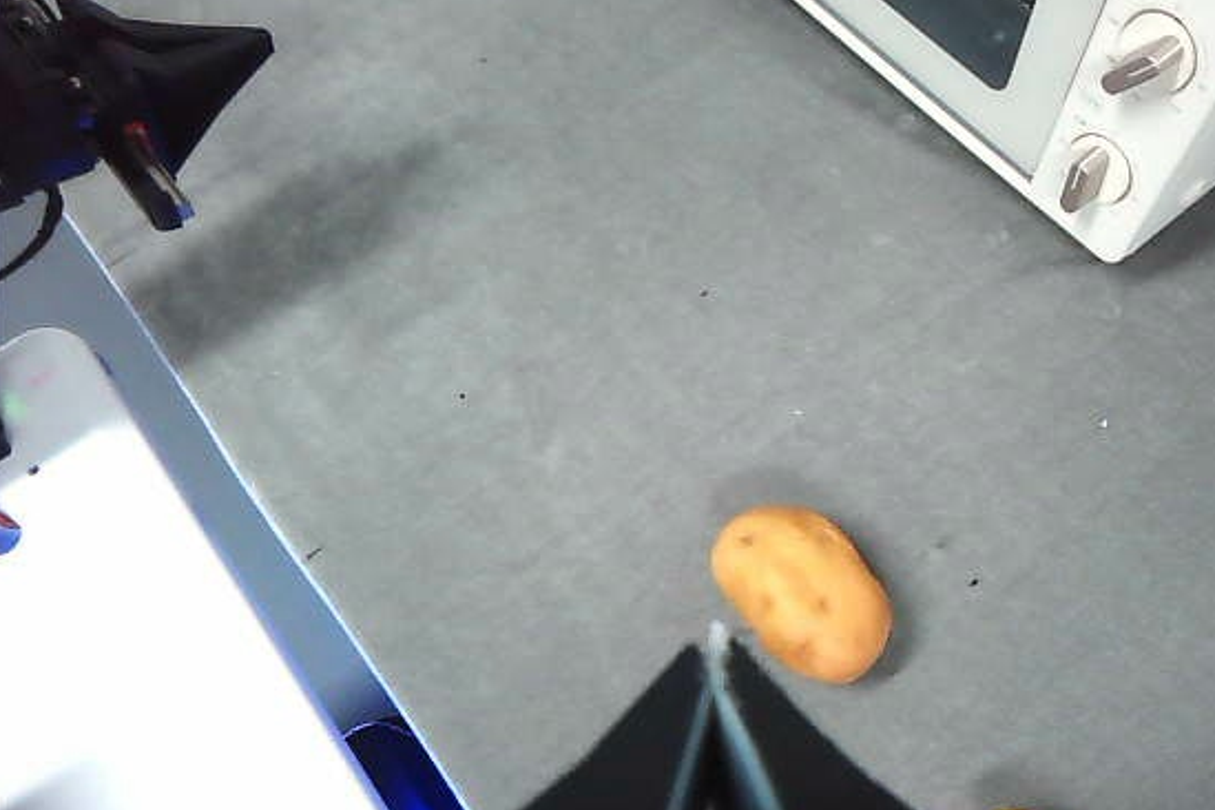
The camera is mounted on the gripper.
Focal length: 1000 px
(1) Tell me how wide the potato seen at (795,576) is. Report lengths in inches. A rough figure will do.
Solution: 2 in.
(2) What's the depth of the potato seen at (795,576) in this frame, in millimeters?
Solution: 439 mm.
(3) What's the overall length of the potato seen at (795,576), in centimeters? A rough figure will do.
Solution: 9 cm.
